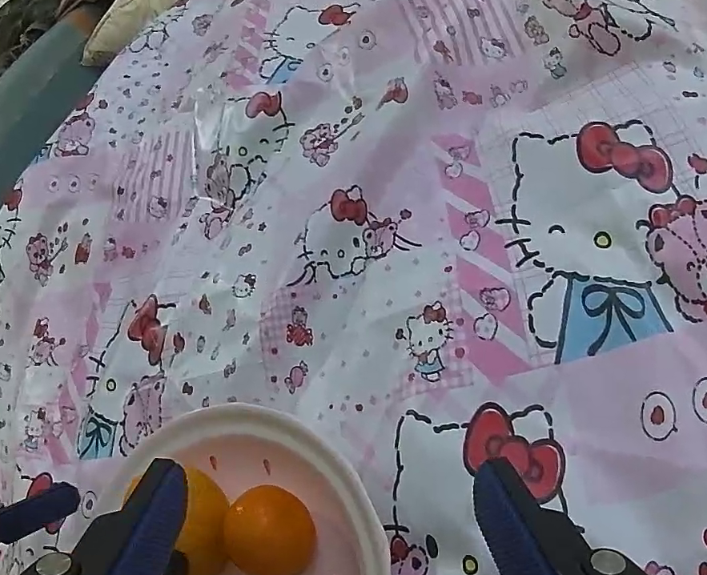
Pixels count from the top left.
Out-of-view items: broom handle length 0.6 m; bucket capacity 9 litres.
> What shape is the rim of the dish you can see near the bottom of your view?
The dish has a rounded, curved rim.
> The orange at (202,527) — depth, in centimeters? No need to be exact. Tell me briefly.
About 20 cm.
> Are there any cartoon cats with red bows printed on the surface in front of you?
Yes, there are.
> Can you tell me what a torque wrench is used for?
A torque wrench is used to tighten a bolt or nut to a specific torque.
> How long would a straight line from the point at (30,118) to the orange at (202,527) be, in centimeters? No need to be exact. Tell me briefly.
approx 57 cm
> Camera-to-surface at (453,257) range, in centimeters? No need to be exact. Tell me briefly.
Around 25 cm.
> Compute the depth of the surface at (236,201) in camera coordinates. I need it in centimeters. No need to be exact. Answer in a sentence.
It's about 38 cm away.
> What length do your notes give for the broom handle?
0.6 m
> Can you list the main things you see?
I see a pink and white cartoon-print cover, a pale dish holding two orange fruits, and the dark tips of a gripper.
